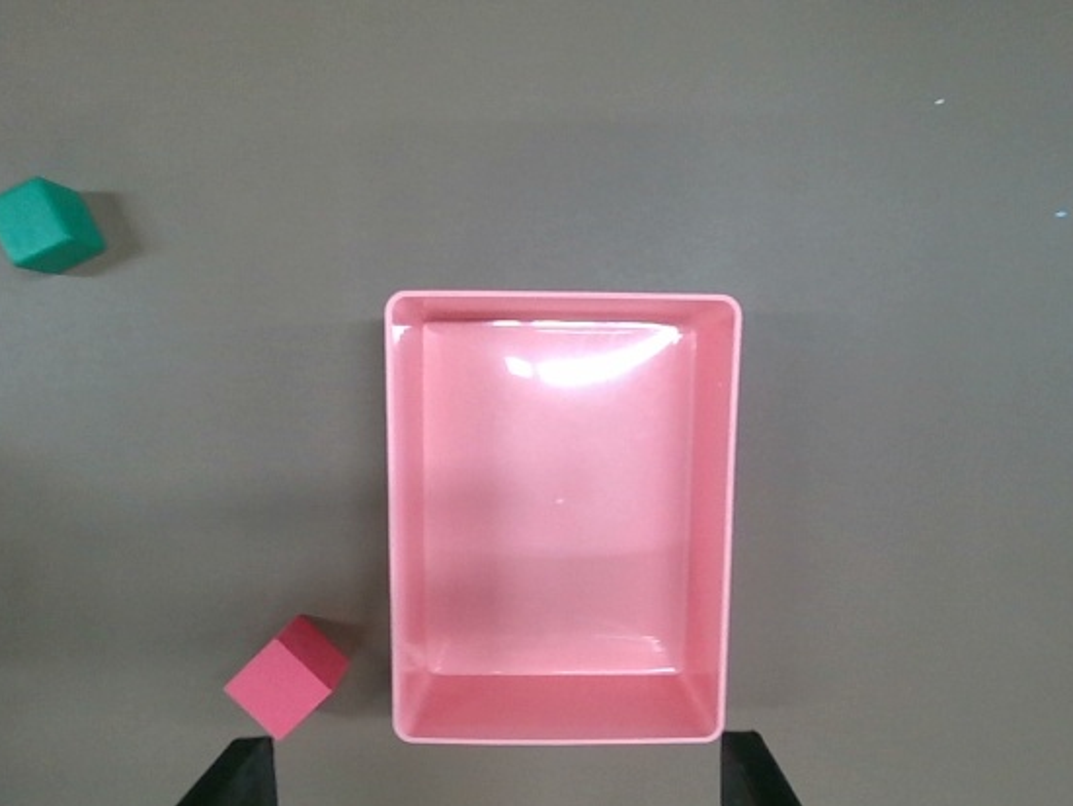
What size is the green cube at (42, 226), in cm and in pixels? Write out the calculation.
Actual size: about 6.6 cm
Endpoints: (2, 247), (85, 205)
Size in the image = sqrt((85 - 2)^2 + (247 - 205)^2) = 93 px
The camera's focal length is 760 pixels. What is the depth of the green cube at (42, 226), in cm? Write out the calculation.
Depth = focal length * actual size / size in the image = 760 * 6.6 / 93 = 53.9 cm
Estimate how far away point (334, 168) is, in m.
0.585
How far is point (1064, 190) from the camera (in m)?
0.594
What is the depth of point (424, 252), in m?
0.595
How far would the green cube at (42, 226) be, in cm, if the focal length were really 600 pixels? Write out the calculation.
Depth = focal length * actual size / size in the image = 600 * 6.6 / 93 = 42.6 cm
